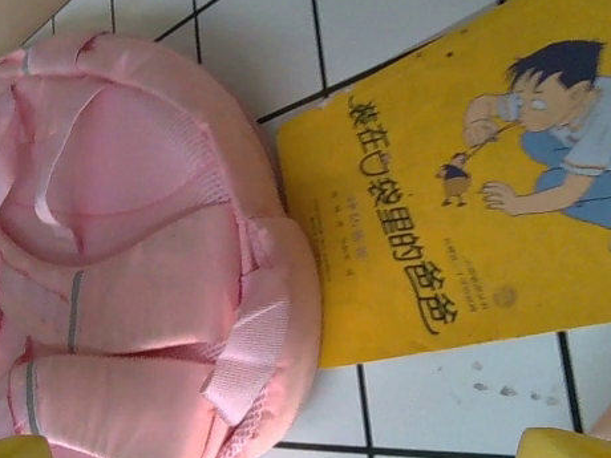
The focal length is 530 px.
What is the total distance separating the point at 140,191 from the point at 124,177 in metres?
0.022

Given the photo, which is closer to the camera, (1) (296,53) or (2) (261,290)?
(2) (261,290)

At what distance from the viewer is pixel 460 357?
0.248m

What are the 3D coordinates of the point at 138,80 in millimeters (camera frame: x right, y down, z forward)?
(-103, -92, 323)

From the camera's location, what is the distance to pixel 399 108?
0.267m

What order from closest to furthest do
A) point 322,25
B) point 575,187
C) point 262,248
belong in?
1. point 575,187
2. point 262,248
3. point 322,25

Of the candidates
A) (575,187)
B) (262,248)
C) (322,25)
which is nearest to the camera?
(575,187)

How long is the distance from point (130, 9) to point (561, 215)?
373mm

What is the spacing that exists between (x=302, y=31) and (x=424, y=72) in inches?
3.79

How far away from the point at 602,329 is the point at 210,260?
17.2cm

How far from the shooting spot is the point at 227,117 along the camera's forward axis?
0.921ft

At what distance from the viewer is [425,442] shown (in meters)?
0.253

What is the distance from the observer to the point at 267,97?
33.5 centimetres

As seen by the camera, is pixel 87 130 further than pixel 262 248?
Yes

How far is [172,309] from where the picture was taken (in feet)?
0.873

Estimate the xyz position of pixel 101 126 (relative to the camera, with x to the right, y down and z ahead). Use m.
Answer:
(-0.138, -0.069, 0.350)

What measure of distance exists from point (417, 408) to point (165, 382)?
129 mm

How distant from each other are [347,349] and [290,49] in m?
0.184

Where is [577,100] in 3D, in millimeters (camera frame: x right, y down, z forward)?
(107, -51, 218)

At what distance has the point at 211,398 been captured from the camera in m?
0.214

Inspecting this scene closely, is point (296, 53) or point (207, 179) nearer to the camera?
point (207, 179)

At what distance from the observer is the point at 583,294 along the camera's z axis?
20.5 cm

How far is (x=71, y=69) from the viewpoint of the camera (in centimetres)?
38.7
